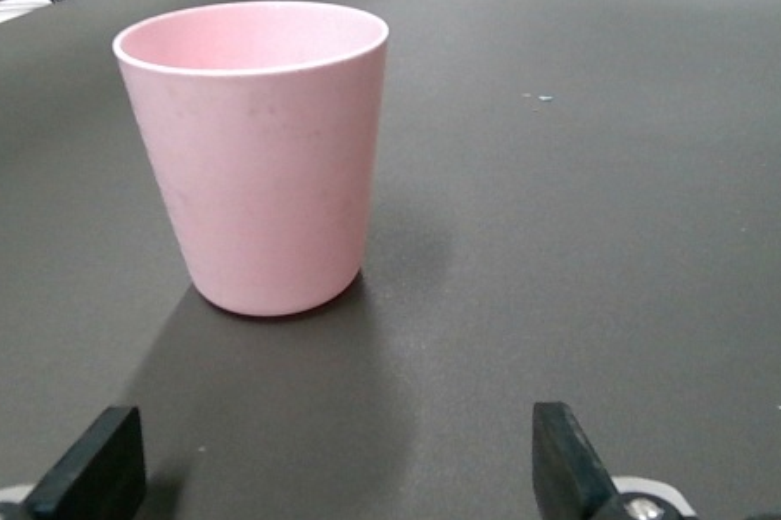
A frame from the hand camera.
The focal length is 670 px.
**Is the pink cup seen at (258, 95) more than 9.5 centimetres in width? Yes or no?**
No

